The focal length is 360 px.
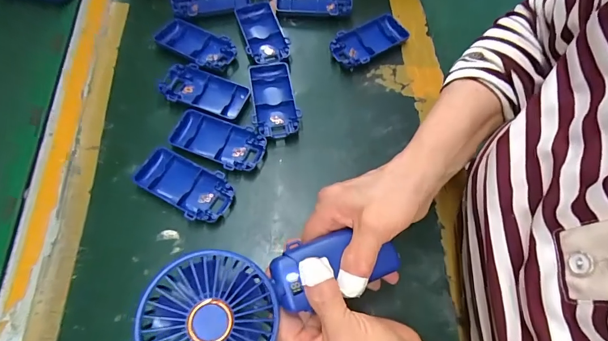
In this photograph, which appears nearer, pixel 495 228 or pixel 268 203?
pixel 495 228

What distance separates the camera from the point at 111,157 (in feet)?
1.209

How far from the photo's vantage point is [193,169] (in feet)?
1.150

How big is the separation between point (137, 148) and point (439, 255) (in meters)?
0.318

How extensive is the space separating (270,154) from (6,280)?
256 mm

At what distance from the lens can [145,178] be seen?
347 millimetres

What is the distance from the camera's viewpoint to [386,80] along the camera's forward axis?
41.8cm

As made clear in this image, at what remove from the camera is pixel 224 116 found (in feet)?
1.236

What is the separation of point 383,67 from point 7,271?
0.424 meters

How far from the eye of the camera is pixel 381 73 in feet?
1.387

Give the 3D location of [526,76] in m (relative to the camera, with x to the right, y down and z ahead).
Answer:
(0.185, -0.078, 0.300)

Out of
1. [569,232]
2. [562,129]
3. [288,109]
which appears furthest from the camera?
[288,109]

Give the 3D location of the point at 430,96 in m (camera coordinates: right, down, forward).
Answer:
(0.143, -0.084, 0.407)

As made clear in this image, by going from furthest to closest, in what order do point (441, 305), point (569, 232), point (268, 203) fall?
point (268, 203), point (441, 305), point (569, 232)

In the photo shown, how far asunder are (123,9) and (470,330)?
0.521 metres

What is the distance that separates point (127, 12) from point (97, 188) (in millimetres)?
242

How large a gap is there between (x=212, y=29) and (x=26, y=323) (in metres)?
0.351

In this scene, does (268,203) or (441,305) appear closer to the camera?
(441,305)

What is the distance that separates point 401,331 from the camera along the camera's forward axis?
242 millimetres

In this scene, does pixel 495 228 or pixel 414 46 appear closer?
pixel 495 228

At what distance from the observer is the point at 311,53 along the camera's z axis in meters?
0.442

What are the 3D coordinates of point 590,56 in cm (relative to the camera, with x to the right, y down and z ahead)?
(16.7, -6.7, 21.1)

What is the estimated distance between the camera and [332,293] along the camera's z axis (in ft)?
0.769
